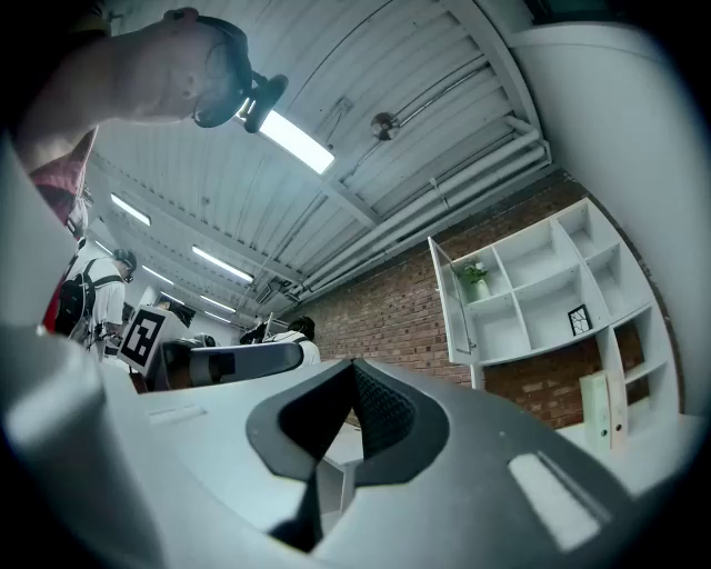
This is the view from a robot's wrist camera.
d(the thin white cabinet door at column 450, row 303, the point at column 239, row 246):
10.3 ft
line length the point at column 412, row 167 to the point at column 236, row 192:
6.9 ft
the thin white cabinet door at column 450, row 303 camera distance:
2.3 ft
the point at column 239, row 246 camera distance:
8.3 ft
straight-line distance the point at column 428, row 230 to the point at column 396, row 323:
3.2 ft
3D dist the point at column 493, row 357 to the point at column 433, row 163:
5.5 ft
